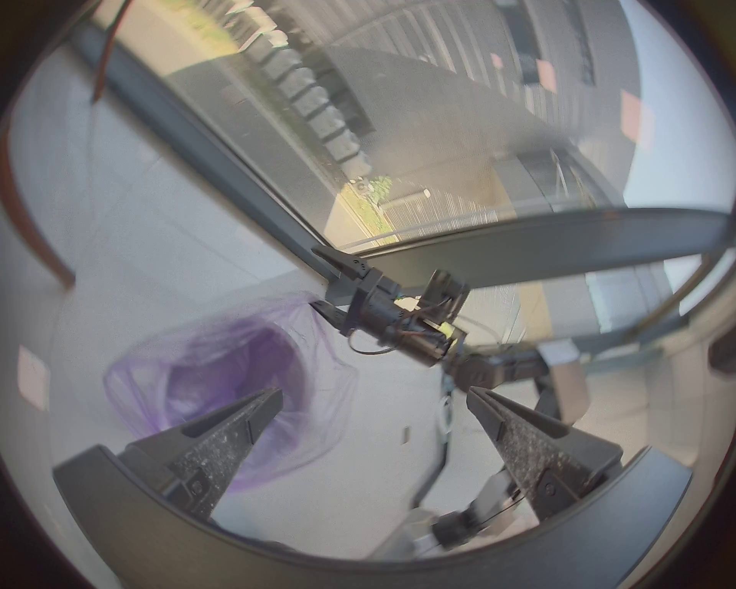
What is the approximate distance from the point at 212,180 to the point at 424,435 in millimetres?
2028

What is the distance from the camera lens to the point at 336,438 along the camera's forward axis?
0.618 meters

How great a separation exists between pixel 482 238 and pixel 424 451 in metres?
1.832

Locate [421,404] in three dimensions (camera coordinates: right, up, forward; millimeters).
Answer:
(445, -893, 1467)

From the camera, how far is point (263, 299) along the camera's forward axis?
0.470m

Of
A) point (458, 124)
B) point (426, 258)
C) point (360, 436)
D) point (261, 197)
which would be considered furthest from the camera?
point (360, 436)

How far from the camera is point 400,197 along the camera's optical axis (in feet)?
1.718

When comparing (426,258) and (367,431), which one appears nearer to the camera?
(426,258)

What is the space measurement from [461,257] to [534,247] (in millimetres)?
192

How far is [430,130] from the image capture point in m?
0.353

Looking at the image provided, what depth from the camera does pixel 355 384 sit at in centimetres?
76.4

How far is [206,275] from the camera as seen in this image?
349 millimetres

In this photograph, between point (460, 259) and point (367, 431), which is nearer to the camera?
point (460, 259)

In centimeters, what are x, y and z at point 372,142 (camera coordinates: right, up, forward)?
(1.2, 34.6, 38.6)

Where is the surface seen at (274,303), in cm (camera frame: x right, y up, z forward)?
(-24.5, -2.2, 49.7)

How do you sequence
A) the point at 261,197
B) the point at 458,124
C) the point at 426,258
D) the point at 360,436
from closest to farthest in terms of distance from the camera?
1. the point at 458,124
2. the point at 261,197
3. the point at 426,258
4. the point at 360,436

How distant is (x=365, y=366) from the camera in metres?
0.839

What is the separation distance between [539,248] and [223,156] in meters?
0.770

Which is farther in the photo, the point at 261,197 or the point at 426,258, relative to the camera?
the point at 426,258

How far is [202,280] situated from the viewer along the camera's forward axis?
340 mm

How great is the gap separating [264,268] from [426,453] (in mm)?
2019

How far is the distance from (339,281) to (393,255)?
0.203 meters

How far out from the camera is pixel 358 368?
0.797 m
